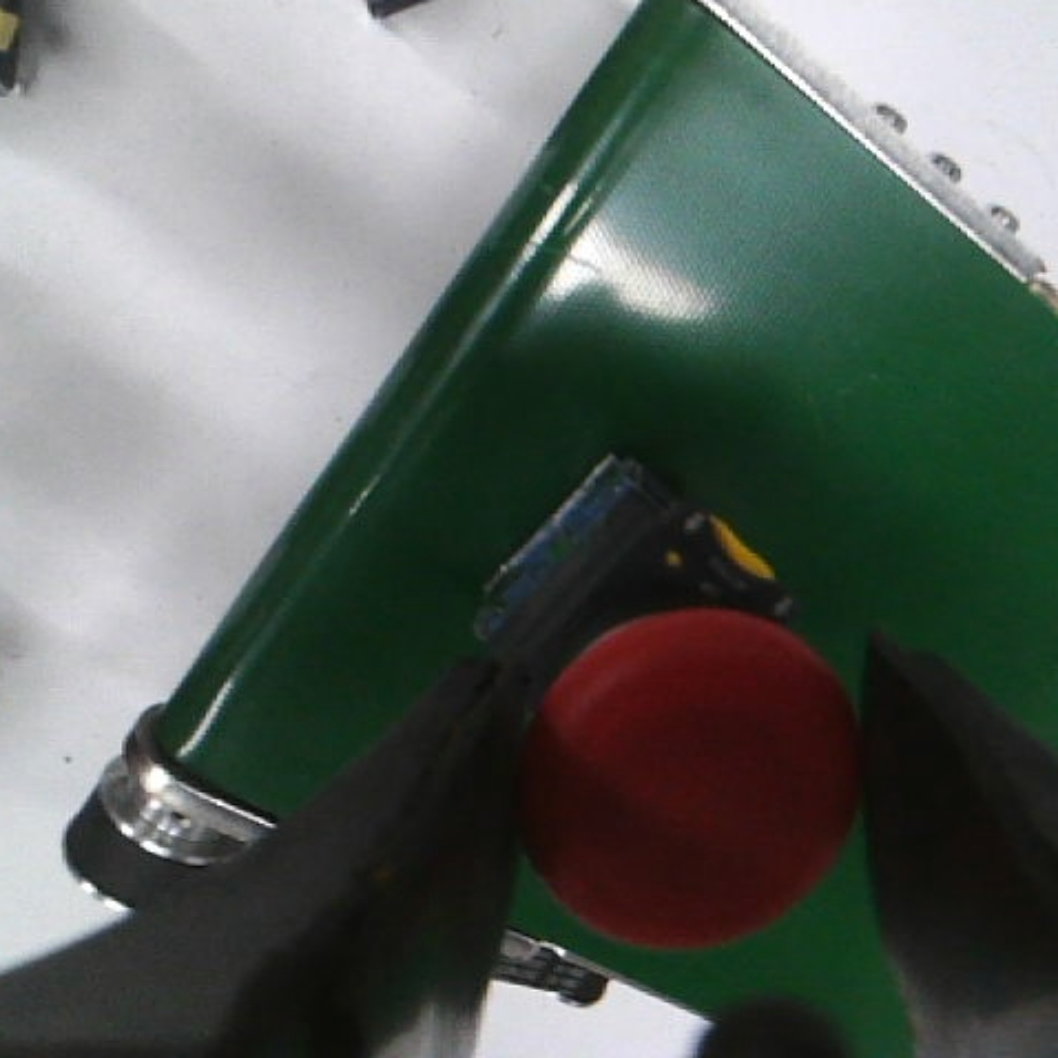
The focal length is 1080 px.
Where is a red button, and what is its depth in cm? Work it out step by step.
Pixel: (689, 797)
Edges: (689, 609), (689, 946)
Size in the image = 946 - 609 = 337 px
Physical size ≈ 3.7 cm
Distance from the camera = focal length * physical size / size in the image = 1080 * 3.7 / 337 = 11.9 cm
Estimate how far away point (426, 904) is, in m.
0.086
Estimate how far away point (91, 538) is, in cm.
23.5
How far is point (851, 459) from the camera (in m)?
0.191
